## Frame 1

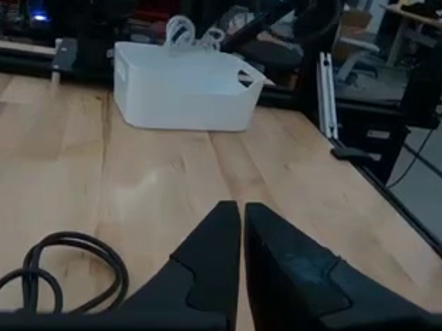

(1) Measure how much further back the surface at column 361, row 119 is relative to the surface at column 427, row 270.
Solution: 394 mm
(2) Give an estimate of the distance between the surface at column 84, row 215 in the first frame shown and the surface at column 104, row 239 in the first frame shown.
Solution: 38 mm
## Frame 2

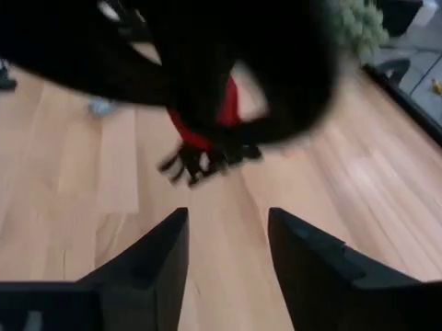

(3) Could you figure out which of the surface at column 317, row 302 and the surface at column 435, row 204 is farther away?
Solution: the surface at column 435, row 204
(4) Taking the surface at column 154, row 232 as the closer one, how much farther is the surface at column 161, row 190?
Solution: 281 mm
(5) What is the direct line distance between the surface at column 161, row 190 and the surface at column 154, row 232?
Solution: 287 mm
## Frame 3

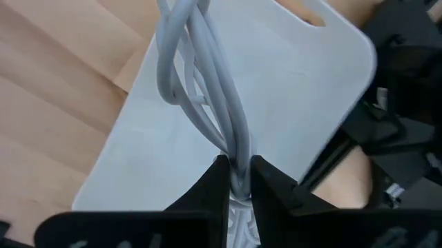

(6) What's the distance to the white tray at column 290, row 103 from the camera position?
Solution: 221 mm
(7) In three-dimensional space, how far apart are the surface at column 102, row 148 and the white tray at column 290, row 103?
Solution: 185 mm
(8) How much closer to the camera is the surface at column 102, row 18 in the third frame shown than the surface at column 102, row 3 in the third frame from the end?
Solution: 481 mm
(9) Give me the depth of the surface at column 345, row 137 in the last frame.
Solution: 245 mm
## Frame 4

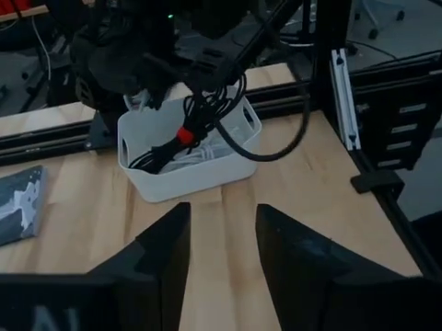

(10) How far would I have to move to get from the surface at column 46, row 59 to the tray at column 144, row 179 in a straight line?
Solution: 2647 mm
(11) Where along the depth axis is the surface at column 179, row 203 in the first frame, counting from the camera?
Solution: 453 mm
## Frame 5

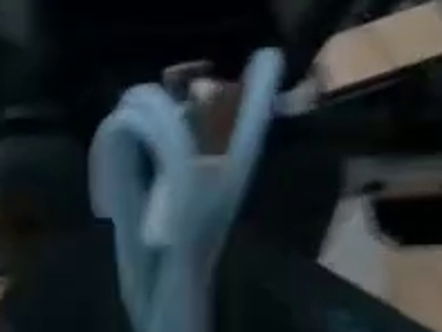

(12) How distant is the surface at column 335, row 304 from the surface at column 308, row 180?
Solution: 81 mm
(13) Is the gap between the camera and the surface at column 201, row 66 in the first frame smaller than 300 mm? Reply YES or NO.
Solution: NO
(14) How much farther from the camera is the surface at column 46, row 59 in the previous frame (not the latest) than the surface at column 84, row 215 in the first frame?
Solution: 2038 mm
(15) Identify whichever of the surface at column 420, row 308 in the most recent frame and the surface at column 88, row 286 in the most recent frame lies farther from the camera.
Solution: the surface at column 420, row 308 in the most recent frame
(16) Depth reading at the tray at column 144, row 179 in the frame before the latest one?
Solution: 389 mm
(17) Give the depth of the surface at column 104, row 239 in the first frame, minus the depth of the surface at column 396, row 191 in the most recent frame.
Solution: 194 mm
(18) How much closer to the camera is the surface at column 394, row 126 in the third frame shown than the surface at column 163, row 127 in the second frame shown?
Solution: 206 mm
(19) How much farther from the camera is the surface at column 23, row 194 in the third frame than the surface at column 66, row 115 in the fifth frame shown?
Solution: 51 mm
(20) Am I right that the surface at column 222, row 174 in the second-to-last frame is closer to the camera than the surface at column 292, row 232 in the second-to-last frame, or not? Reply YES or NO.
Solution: NO
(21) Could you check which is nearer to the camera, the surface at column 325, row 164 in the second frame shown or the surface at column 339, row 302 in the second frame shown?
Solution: the surface at column 339, row 302 in the second frame shown
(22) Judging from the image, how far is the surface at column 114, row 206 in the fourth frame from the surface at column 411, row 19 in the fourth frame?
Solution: 3072 mm
